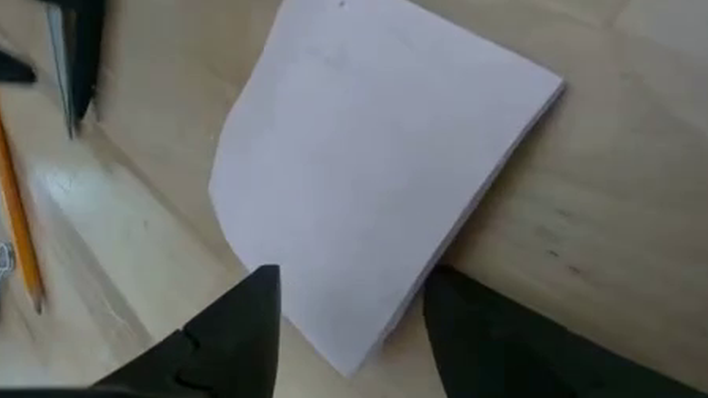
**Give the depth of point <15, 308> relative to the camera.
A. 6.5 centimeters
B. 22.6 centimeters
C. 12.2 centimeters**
B.

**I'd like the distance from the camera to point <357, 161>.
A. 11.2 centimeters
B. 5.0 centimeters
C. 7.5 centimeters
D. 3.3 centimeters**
A.

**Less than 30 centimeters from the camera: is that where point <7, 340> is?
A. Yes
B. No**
A.

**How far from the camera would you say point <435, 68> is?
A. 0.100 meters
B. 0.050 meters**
A.

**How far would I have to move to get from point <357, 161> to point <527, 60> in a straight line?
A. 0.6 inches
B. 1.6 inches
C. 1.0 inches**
B.

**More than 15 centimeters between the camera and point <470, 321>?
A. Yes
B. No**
B.

